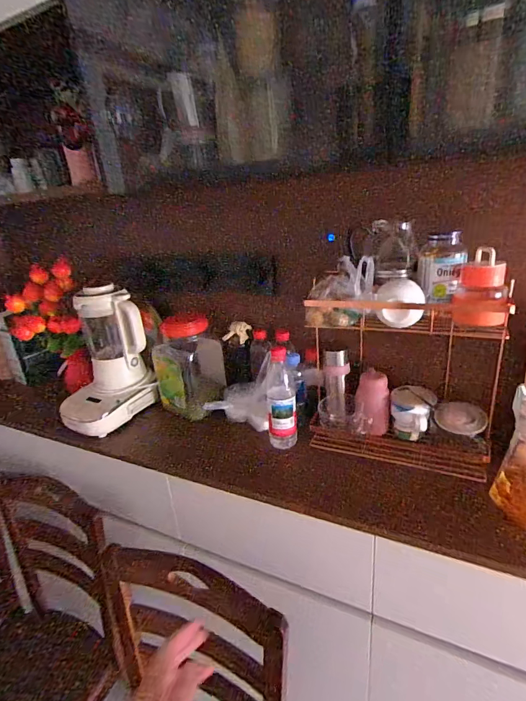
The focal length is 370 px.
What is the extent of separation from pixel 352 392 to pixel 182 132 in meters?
0.635

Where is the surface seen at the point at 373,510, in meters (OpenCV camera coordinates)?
(0.248, 0.362, 0.833)

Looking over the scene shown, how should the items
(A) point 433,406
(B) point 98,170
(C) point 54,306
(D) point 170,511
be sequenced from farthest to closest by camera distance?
(C) point 54,306 → (D) point 170,511 → (A) point 433,406 → (B) point 98,170

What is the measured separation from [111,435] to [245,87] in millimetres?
843

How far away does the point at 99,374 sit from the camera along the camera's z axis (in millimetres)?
1028

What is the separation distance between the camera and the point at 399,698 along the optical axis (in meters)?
0.803

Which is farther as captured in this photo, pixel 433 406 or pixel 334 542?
pixel 334 542

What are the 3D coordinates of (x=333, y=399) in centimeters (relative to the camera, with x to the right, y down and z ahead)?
(16.5, 11.4, 86.5)

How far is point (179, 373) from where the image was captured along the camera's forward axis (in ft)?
3.128

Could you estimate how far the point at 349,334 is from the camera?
834mm

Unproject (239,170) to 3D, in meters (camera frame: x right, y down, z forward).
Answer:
(-0.050, -0.377, 0.775)

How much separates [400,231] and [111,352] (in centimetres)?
77.6

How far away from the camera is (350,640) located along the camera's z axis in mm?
865

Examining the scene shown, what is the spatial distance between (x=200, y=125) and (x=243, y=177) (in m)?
0.137

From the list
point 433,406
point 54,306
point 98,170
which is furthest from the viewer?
point 54,306

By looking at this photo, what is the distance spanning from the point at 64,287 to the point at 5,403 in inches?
15.94

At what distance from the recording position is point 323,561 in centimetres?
93.7

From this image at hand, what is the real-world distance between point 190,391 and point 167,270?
31.4 cm

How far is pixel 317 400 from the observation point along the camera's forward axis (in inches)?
34.17

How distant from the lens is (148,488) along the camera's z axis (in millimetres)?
857

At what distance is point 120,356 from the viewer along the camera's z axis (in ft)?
3.341

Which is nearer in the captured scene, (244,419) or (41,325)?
(244,419)

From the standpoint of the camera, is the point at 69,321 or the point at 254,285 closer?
the point at 254,285
